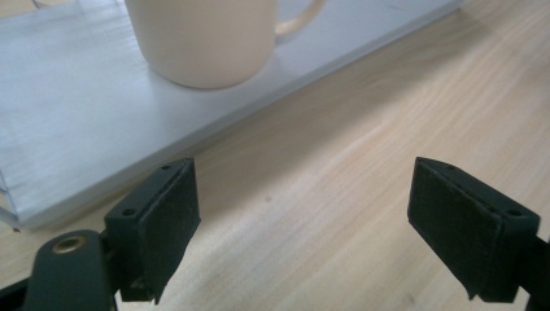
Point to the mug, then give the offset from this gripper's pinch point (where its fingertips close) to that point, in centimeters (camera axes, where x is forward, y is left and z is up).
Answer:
(200, 39), offset (2.8, 4.7, 6.6)

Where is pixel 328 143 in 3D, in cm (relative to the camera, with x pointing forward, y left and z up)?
(18.2, -3.5, 0.8)

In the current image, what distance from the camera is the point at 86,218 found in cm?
14.1

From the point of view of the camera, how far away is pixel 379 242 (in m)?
0.151

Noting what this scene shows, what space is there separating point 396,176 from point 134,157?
0.151 meters

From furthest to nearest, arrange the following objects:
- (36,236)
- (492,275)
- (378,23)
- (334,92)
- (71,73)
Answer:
(378,23) > (334,92) > (71,73) > (36,236) > (492,275)

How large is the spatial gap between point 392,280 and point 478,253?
83 millimetres

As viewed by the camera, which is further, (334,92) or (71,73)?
(334,92)

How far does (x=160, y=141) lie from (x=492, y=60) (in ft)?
0.942

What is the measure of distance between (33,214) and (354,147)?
17.3 centimetres

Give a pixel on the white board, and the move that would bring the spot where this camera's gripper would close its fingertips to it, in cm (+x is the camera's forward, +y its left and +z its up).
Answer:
(71, 130), offset (3.6, 11.8, 2.1)

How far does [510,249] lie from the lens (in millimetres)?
63

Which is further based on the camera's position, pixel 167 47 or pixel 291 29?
pixel 291 29

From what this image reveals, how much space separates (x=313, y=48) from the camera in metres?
0.206

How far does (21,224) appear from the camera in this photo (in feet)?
0.402

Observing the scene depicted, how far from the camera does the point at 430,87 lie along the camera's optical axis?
22.2 centimetres

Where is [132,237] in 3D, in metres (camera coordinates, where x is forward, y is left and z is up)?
(0.064, 0.032, -0.019)

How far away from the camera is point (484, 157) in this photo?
0.191 meters

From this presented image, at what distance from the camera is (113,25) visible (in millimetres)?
197
